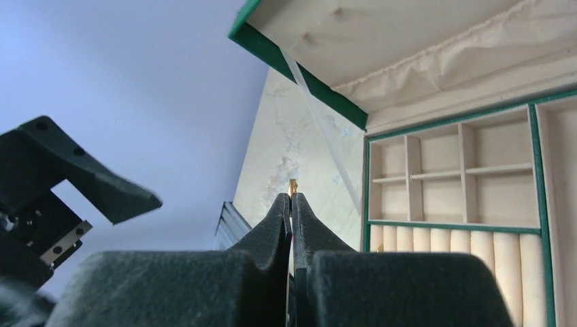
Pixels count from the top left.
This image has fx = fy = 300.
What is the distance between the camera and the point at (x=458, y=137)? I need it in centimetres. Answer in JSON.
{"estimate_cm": 23.7}
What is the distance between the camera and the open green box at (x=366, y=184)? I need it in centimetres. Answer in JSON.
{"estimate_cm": 30.7}
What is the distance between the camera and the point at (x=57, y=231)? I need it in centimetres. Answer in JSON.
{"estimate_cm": 23.7}
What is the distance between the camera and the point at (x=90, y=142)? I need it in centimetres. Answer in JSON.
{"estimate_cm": 58.4}
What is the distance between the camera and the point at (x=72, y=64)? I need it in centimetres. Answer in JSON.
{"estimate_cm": 53.7}
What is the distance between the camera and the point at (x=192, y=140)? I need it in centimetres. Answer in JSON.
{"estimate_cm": 68.2}
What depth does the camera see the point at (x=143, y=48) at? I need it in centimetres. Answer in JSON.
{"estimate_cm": 58.5}
